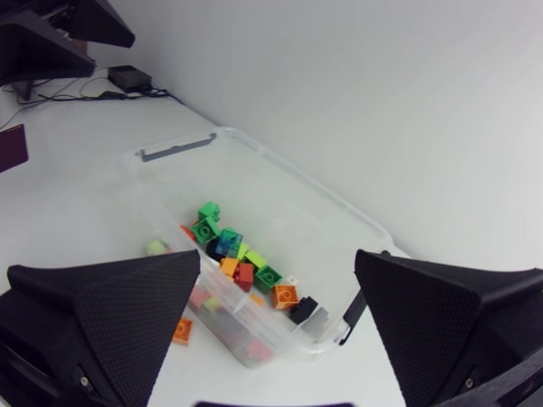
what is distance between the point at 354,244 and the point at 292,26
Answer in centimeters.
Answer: Around 52.1 centimetres.
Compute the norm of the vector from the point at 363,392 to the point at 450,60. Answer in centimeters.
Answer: Best guess: 58.5 centimetres.
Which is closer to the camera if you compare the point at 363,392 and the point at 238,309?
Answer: The point at 238,309 is closest.
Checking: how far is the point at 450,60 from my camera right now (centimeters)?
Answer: Roughly 34.4 centimetres.
